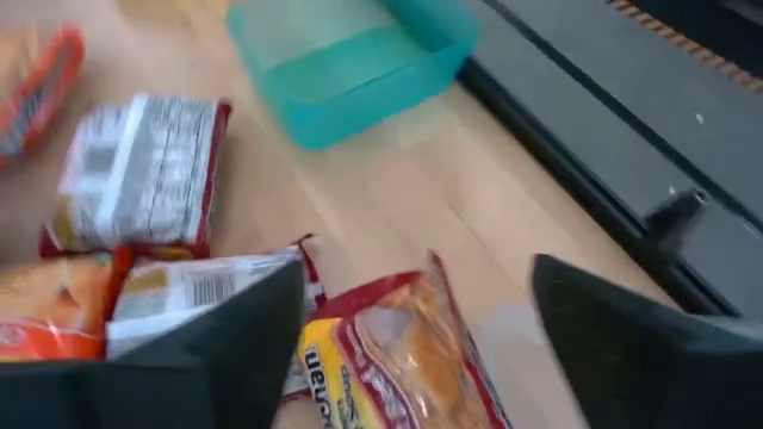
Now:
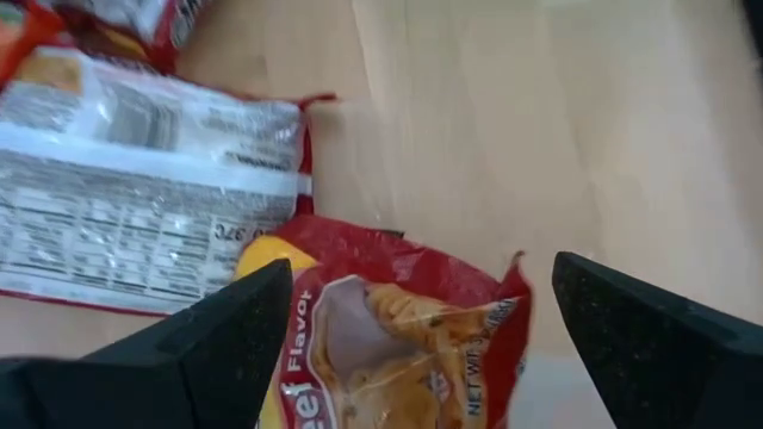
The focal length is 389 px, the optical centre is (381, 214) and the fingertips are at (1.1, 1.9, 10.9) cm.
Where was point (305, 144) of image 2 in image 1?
[309, 265]
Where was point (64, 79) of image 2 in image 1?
[156, 281]
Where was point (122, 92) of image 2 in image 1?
[195, 274]
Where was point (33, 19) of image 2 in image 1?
[115, 257]
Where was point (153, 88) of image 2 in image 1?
[214, 265]
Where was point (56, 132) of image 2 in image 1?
[160, 314]
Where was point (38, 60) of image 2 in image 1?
[133, 276]
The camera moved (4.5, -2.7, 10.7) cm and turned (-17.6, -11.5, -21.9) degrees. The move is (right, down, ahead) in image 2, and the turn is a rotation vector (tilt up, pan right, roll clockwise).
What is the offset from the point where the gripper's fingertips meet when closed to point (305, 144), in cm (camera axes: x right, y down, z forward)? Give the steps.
Same point in image 1: (309, 265)
Lens distortion: small
With the camera's turn undone = (309, 265) rotated by (17.6, 11.5, 21.9) degrees = (395, 131)
Disparity in x = 395 - 305 = 90 px
Pixels from centre = 395 - 381 = 14 px
Depth = (focal length × move right - pixels from centre × move ahead) / disparity = (389 × 4.5 - 14 × 10.7) / 90 = (1750.5 - 149.8) / 90 = 1600.7 / 90 = 17.8 cm
Right of the camera = (x - centre x) × depth / focal length = (305 - 381) × 17.8 / 389 = -3.5 cm
Down from the camera = (y - centre y) × depth / focal length = (144 - 214) × 17.8 / 389 = -3.2 cm
From the fingertips = (right, down, depth) - fingertips = (-3.5, -3.2, 17.8) - (1.1, 1.9, 10.9) = (-4.6, -5.1, 6.9) cm
Would closing now pinch that exact spot? no
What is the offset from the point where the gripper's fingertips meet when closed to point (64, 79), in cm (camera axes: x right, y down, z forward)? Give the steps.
Same point in image 1: (156, 281)
Lens distortion: small
With the camera's turn undone = (156, 281) rotated by (17.6, 11.5, 21.9) degrees = (259, 93)
Disparity in x = 259 - 64 = 195 px
Pixels from centre = 259 - 381 = -122 px
Depth = (focal length × move right - pixels from centre × move ahead) / disparity = (389 × 4.5 - (-122) × 10.7) / 195 = (1750.5 - (-1305.4)) / 195 = 3055.9 / 195 = 15.7 cm
Right of the camera ≈ -13.0 cm
Down from the camera ≈ -5.6 cm
From the fingertips = (right, down, depth) - fingertips = (-13.0, -5.6, 15.7) - (1.1, 1.9, 10.9) = (-14.1, -7.5, 4.8) cm
Would closing now pinch that exact spot? no
